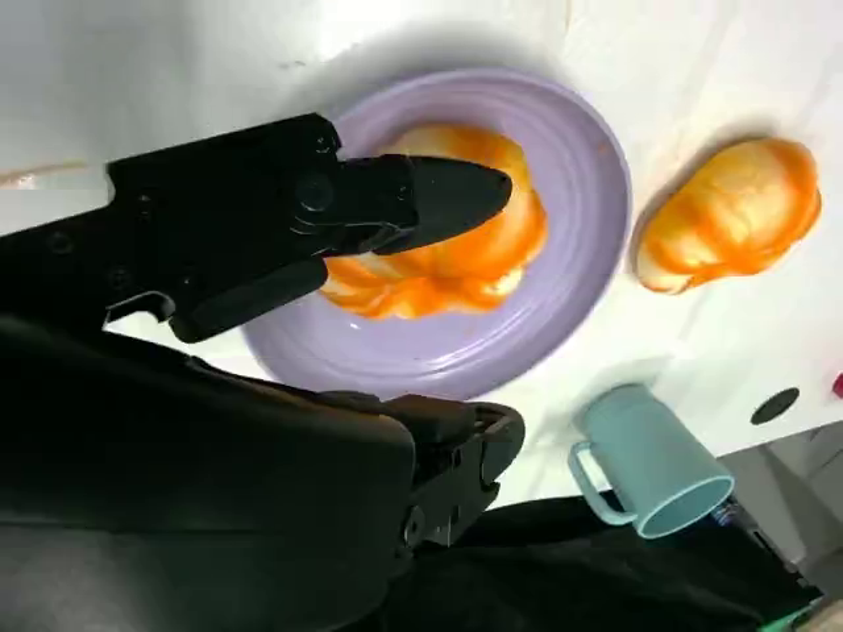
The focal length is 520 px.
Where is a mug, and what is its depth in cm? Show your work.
Location: (668, 481)
Edges: (584, 411), (691, 523)
Apparent span = √((691 − 584)² + (523 − 411)²) = 155 px
True span ≈ 11.6 cm
Distance = focal length × true span / apparent span = 520 × 11.6 / 155 = 38.9 cm
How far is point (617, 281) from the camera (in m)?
0.33
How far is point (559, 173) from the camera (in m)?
0.25
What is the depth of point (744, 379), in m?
0.48
